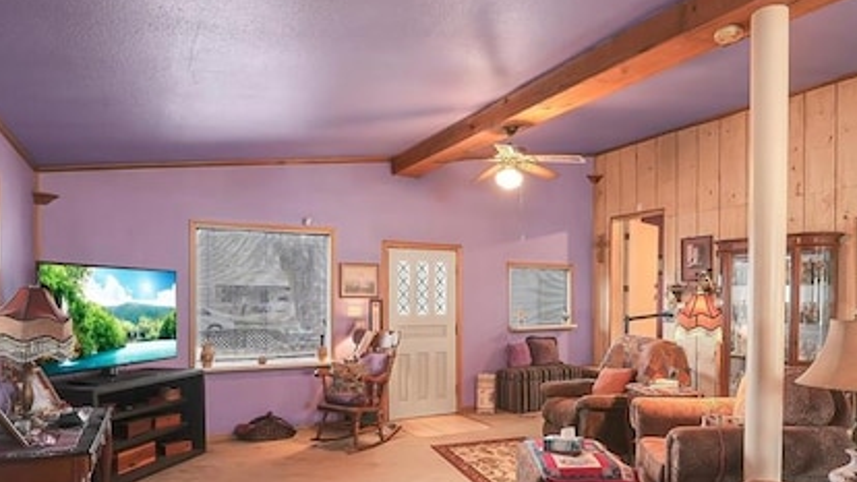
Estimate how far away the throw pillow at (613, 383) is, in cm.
498.8
